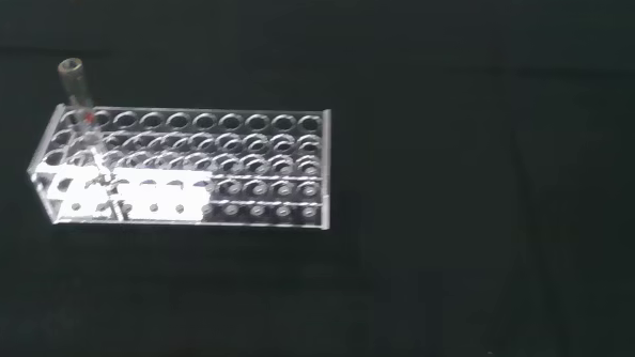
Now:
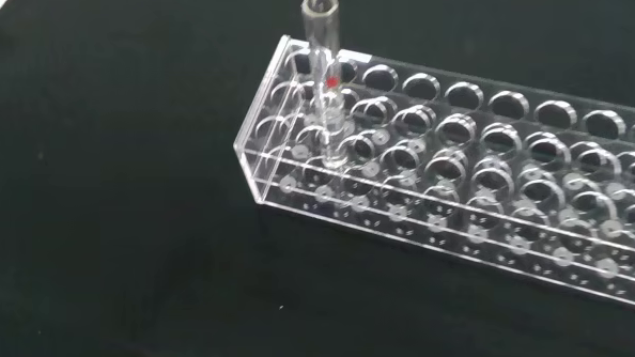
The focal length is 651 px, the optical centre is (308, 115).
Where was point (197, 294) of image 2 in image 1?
[13, 284]
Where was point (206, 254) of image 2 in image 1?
[18, 259]
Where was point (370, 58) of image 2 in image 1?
[119, 107]
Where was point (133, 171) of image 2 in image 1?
out of view
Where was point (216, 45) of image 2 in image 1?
[15, 130]
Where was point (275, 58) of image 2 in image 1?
[54, 116]
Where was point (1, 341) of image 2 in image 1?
out of view
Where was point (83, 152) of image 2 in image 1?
out of view
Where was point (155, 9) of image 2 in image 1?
out of view
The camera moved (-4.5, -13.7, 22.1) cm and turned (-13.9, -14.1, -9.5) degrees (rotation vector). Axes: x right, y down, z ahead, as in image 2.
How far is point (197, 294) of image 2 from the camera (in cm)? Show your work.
Same point in image 1: (13, 284)
Lens distortion: small
Without the rotation = (13, 284) rotated by (13.9, 14.1, 9.5) degrees = (186, 83)
Shift in y = 83 - 294 = -211 px
Pixels from centre = 83 - 115 = -32 px
Depth = (focal length × move down - pixels from centre × move ahead) / shift = (651 × (-13.7) - (-32) × 22.1) / (-211) = (-8918.7 - (-707.2)) / (-211) = -8211.5 / (-211) = 38.9 cm
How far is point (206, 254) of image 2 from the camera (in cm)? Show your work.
Same point in image 1: (18, 259)
Lens distortion: small
Without the rotation = (18, 259) rotated by (13.9, 14.1, 9.5) degrees = (192, 62)
Shift in y = 62 - 254 = -192 px
Pixels from centre = 62 - 115 = -53 px
Depth = (focal length × move down - pixels from centre × move ahead) / shift = (651 × (-13.7) - (-53) × 22.1) / (-192) = (-8918.7 - (-1171.3)) / (-192) = -7747.4 / (-192) = 40.4 cm
